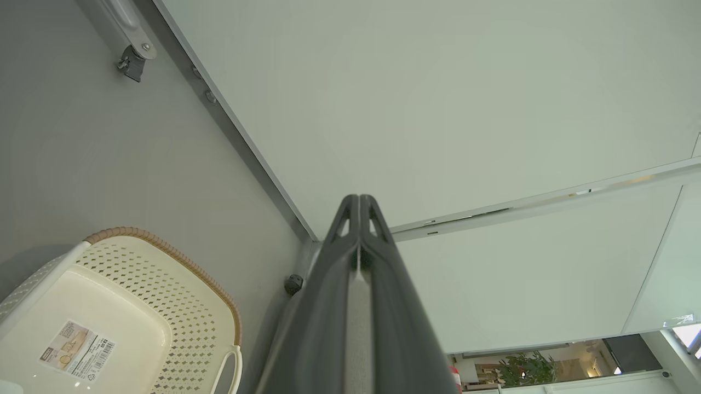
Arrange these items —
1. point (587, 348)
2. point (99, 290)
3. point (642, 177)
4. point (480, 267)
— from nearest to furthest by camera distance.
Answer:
point (99, 290) < point (642, 177) < point (480, 267) < point (587, 348)

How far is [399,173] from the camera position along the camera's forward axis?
2.581ft

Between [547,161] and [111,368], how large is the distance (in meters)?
1.028

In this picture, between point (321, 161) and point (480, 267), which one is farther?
point (480, 267)

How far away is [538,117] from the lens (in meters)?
0.649

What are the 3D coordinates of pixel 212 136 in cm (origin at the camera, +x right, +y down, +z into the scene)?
(-37.4, -14.6, 72.4)

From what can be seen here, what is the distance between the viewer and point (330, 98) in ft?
2.185

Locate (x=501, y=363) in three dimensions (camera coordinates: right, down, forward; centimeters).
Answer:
(218.6, 251.2, 378.7)

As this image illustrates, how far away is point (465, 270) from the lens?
3.335ft

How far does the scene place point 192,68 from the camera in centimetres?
70.5

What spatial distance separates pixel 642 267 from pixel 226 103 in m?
1.473

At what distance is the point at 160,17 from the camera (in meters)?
0.618

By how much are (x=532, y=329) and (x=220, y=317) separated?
136.9 cm

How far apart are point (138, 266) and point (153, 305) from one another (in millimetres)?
109

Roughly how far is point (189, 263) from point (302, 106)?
0.447 metres

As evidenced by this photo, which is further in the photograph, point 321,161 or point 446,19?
point 321,161

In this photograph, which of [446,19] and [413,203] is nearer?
[446,19]

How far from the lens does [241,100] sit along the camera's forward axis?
0.687 m

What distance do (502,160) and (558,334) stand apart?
1048 millimetres

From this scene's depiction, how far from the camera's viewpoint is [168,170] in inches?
22.67

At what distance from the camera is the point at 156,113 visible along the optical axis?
579 mm

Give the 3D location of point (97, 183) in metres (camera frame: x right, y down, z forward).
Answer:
(-0.433, -0.012, 0.442)

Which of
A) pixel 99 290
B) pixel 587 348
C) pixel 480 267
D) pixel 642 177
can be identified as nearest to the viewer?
pixel 99 290
